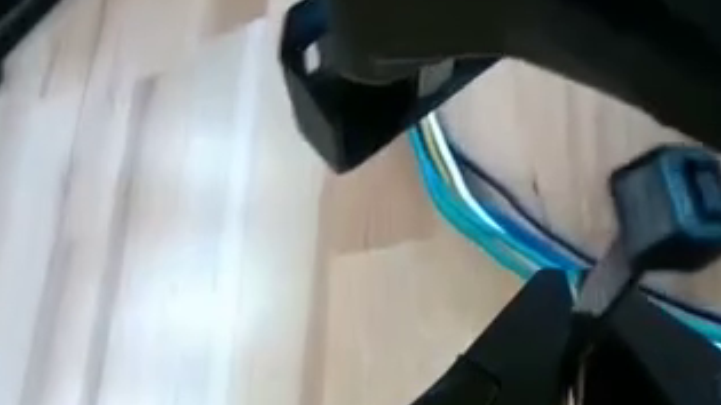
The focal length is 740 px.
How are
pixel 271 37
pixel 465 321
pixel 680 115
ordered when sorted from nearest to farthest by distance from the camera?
1. pixel 680 115
2. pixel 465 321
3. pixel 271 37

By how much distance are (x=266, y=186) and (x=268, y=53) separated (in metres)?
0.058

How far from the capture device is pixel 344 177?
25.7 cm

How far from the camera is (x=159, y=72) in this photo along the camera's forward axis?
359 mm

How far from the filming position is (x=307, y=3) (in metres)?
0.140

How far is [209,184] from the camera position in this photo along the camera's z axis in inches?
12.11

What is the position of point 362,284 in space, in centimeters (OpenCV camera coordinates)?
(0.2, 2.6, 23.8)

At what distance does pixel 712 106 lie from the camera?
0.074 metres

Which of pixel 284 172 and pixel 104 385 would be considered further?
pixel 104 385

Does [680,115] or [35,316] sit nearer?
[680,115]

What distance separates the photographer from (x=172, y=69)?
0.352 metres

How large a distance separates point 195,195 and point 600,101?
17.4 centimetres

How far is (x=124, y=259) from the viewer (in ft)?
1.085

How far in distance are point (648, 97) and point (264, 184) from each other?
0.214m

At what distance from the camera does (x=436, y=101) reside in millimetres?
161

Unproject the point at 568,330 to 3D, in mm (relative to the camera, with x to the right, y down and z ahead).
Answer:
(23, 14, 81)

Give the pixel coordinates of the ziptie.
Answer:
[687, 204]

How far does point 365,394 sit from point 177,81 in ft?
0.602
